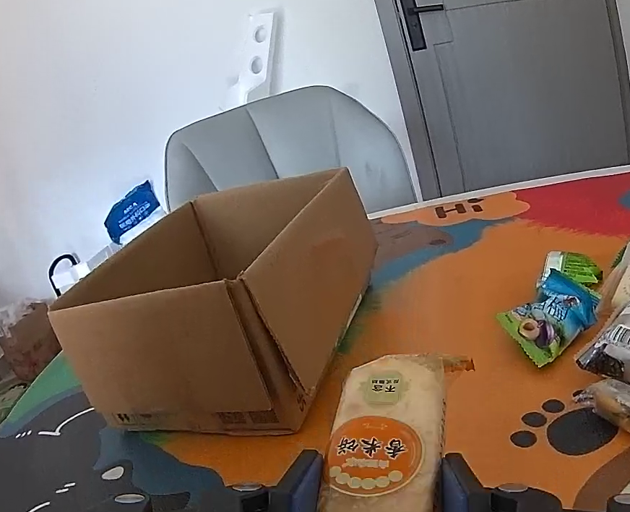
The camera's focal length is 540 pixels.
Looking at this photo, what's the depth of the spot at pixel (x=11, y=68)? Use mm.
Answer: Close to 2056 mm.
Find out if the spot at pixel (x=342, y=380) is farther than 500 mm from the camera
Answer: No.
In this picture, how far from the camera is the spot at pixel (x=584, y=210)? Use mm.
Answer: The camera is 474 mm from the spot at pixel (x=584, y=210).
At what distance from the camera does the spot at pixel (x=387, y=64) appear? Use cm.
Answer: About 186.0 cm from the camera.
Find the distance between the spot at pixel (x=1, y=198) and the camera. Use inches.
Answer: The depth is 91.0 in.
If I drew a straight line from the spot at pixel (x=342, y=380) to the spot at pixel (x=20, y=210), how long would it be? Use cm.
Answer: About 248.0 cm.
